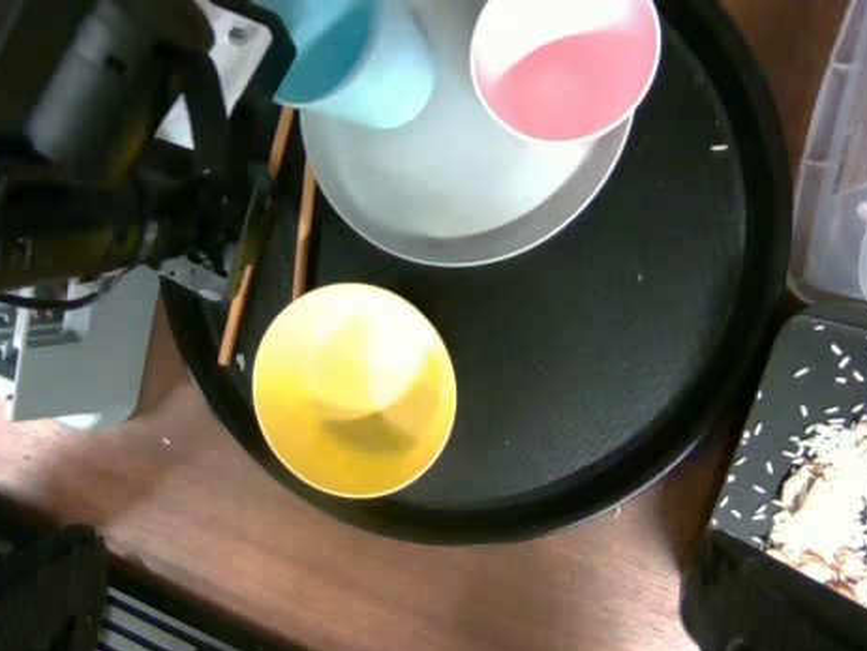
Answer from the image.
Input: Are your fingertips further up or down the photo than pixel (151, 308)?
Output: Down.
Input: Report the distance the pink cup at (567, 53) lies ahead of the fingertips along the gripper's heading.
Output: About 23.0cm.
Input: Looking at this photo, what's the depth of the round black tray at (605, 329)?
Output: About 34.5cm.
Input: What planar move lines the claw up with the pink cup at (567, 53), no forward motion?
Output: 7.7cm to the right, then 7.4cm up.
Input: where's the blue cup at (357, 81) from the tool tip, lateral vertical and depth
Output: 1.8cm to the left, then 6.1cm up, then 23.2cm forward.
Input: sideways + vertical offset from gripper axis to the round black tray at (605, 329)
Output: 11.9cm to the right, then 6.9cm down.
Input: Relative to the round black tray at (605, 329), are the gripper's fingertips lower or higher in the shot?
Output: Lower.
